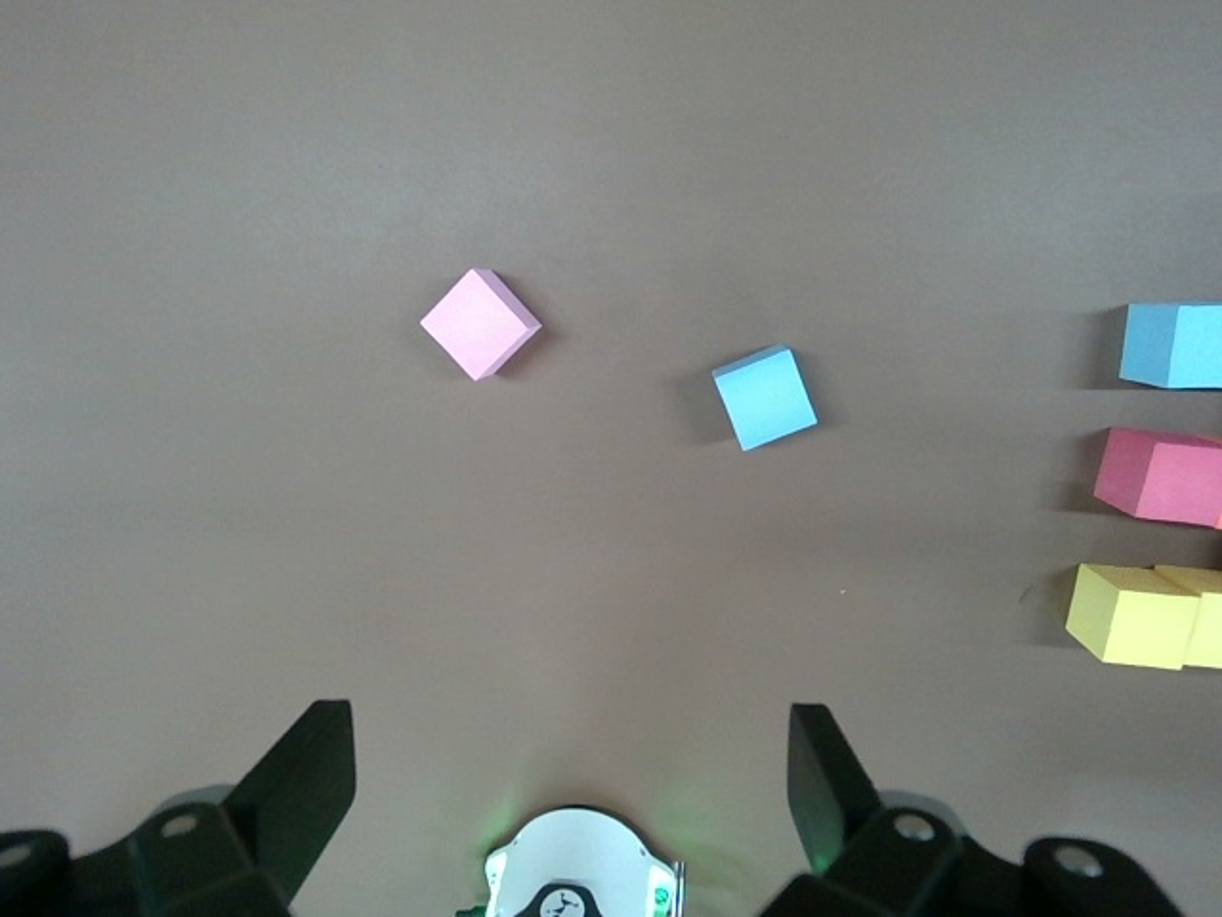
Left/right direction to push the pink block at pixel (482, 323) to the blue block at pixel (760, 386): right.
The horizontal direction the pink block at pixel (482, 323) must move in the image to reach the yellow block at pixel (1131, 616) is right.
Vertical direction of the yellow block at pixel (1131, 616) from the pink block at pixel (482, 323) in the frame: down
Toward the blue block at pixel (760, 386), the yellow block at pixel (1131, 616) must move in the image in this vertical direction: up.
